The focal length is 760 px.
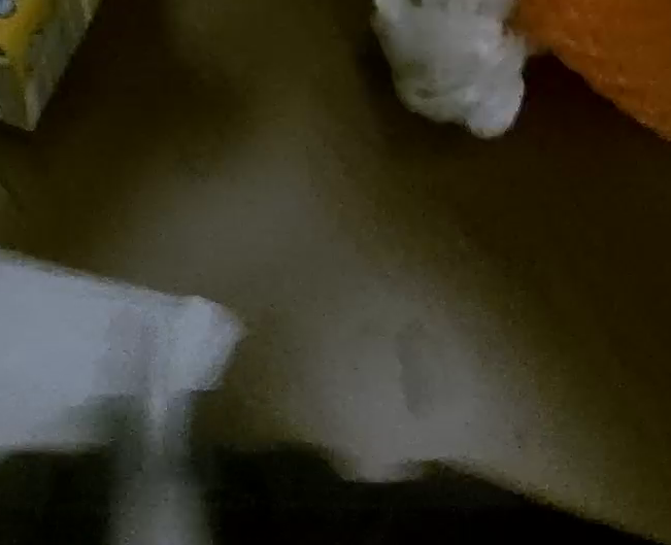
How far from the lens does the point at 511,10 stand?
0.614 feet

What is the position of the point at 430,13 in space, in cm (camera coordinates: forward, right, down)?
(19.2, 2.7, -6.6)

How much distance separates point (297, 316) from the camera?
193 millimetres

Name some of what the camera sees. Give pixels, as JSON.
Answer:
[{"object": "white tissue", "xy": [52, 349]}]

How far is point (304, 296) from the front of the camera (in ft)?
0.64

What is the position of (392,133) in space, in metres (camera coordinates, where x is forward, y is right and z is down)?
(0.206, 0.016, -0.037)

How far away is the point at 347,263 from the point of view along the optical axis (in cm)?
19.8

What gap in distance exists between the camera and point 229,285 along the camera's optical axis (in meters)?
0.19

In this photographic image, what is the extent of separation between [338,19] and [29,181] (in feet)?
0.32

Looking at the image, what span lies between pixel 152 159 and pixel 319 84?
0.05m

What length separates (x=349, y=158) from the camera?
20.3cm

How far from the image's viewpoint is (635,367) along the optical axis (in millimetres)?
210

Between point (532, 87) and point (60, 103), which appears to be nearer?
point (60, 103)

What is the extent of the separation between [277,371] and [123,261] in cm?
4.7

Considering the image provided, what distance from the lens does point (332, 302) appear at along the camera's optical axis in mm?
195

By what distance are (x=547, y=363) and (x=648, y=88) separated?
0.08m
